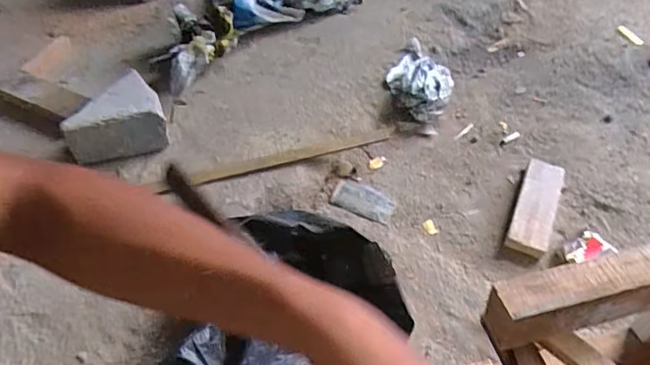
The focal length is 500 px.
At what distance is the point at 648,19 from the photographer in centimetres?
97.3

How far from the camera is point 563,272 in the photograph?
0.379 metres

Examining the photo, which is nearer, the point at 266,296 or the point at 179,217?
the point at 266,296

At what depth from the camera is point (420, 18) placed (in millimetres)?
949

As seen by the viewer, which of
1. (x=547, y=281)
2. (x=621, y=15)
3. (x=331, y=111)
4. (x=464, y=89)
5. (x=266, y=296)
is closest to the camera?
(x=266, y=296)

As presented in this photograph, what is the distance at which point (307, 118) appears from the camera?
0.766 metres

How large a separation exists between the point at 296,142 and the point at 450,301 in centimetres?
31.5

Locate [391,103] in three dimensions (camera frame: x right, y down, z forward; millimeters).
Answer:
(106, -126, 790)

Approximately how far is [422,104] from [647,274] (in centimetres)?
46.4

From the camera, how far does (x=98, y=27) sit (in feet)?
3.086

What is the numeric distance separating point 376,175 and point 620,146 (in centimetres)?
37.8

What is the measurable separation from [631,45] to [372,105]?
52.8 cm

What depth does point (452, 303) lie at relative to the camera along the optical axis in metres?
0.599

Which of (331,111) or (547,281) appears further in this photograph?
(331,111)

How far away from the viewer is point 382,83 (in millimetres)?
821

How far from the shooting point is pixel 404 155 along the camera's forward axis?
30.00 inches

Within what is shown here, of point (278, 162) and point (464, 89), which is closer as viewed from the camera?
point (278, 162)

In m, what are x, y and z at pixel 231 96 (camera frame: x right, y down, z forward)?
(-0.150, -0.138, 0.798)

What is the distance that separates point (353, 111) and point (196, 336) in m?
0.433

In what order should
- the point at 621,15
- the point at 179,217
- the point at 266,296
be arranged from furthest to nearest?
the point at 621,15
the point at 179,217
the point at 266,296

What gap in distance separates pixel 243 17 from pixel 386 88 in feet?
0.992

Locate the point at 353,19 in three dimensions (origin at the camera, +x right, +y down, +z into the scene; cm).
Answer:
(5.3, -30.6, 93.3)

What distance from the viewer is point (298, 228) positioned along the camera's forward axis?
55.7 cm
